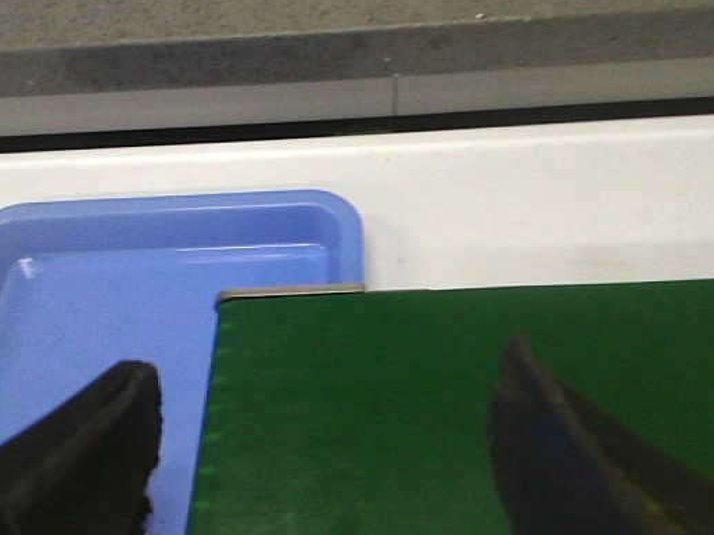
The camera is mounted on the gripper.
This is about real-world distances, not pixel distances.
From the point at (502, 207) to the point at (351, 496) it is 0.244 m.
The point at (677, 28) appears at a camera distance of 0.433 m.
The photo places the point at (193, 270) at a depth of 0.445 m.
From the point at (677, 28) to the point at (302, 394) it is 0.328 m.
